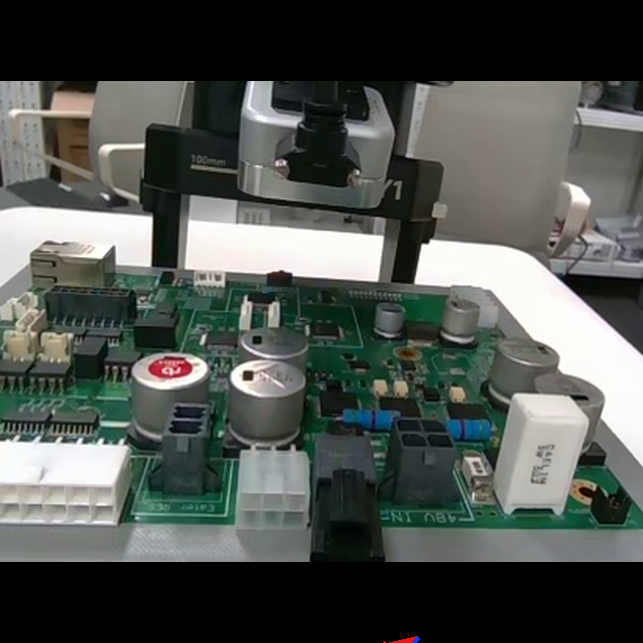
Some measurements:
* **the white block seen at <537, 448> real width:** 0.6 inches
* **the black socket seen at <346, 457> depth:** 5.1 inches
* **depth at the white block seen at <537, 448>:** 5.1 inches
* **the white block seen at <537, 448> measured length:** 1.0 inches
